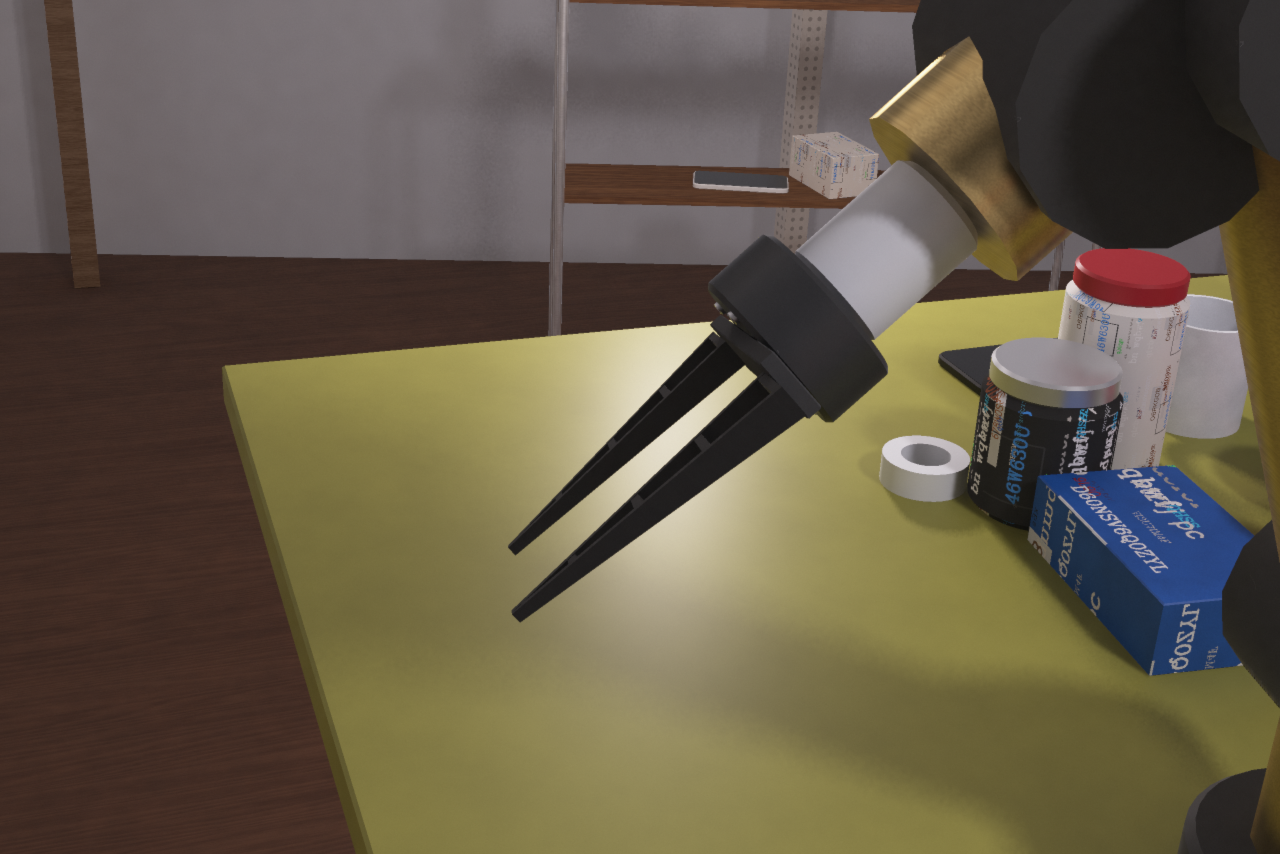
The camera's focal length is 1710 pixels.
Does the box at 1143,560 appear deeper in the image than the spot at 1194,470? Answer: nope
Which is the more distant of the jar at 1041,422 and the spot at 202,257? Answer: spot at 202,257
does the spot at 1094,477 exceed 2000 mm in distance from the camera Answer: nope
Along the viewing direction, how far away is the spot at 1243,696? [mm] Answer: 889
